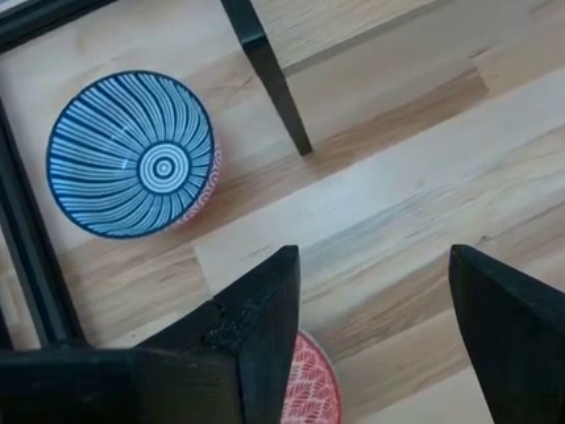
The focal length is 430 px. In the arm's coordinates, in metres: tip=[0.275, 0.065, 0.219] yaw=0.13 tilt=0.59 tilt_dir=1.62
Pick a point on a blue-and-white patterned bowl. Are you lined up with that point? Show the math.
Blue-and-white patterned bowl: at (133, 170)
Going straight down, the gripper lands at: (335, 286)
Offset right in the image ≈ -0.164 m
Offset up in the image ≈ 0.092 m
Image right, in the arm's axes = (cos(yaw), sin(yaw)) = (cos(0.13), sin(0.13)) = (0.992, 0.130)
Image up, in the arm's axes = (-sin(yaw), cos(yaw)) = (-0.130, 0.992)
Move = offset right · image right + offset up · image up = -0.164 · (0.992, 0.130) + 0.092 · (-0.130, 0.992) = (-0.175, 0.070) m
Goal = tip + move = (0.275, 0.065) + (-0.175, 0.070) = (0.100, 0.135) m
Distance to move = √((-0.175)² + 0.070²) = 0.188 m
Lined up (within 0.02 m)? 0.188 ≥ 0.02, so no
